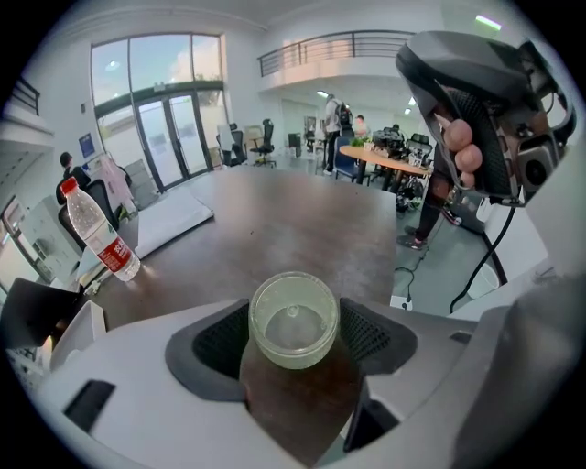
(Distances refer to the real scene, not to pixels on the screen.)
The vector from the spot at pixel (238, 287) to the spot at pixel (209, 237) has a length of 14.8 cm.
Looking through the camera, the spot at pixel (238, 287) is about 18.5 cm away.
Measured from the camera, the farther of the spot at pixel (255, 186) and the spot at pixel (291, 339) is the spot at pixel (255, 186).
